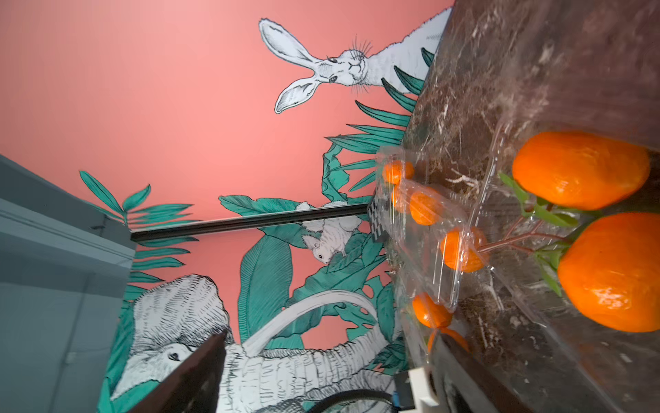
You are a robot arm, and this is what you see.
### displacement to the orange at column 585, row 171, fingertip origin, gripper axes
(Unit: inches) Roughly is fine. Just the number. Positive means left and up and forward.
[-6, 2, 3]

